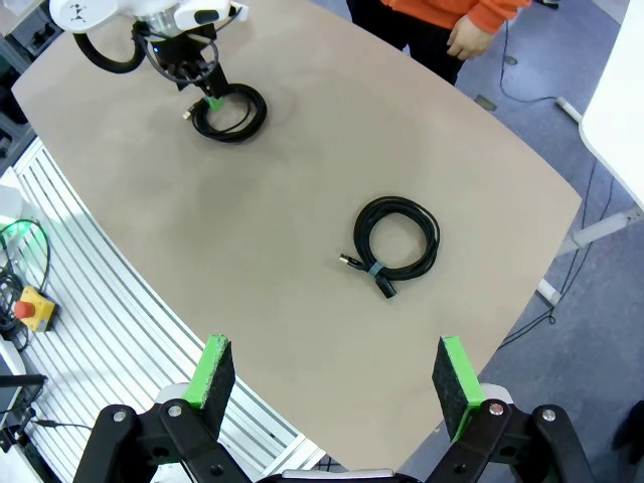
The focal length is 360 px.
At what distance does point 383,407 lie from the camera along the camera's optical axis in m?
0.476

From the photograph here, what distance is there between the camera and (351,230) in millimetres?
533

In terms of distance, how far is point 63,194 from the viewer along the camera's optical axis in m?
0.717

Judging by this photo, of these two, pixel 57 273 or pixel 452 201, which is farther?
pixel 57 273

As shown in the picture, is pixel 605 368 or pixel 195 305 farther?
pixel 605 368

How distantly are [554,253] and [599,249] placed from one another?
1287 mm

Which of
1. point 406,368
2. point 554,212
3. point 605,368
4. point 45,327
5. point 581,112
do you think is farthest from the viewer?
point 581,112

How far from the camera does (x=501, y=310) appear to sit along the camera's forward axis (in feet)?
1.652

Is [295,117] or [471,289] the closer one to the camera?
[471,289]

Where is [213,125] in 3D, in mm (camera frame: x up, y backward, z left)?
(210, -578, 187)

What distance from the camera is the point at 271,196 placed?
0.547m

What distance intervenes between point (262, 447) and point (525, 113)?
71.88 inches

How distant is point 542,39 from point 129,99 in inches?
89.33

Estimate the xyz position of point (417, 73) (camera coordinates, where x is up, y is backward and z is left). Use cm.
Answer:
(31.7, -59.9, -16.8)

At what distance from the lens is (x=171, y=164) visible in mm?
563

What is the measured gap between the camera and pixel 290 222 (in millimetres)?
537

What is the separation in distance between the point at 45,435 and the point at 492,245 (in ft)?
3.310

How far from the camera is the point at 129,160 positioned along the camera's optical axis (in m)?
0.568

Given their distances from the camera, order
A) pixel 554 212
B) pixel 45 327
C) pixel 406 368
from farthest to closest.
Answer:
1. pixel 45 327
2. pixel 554 212
3. pixel 406 368

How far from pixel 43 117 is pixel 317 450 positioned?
0.892m

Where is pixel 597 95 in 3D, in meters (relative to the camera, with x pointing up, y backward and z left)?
(0.346, -0.607, -0.613)

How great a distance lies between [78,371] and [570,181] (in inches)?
78.97

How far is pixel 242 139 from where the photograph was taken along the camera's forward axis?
0.553 metres
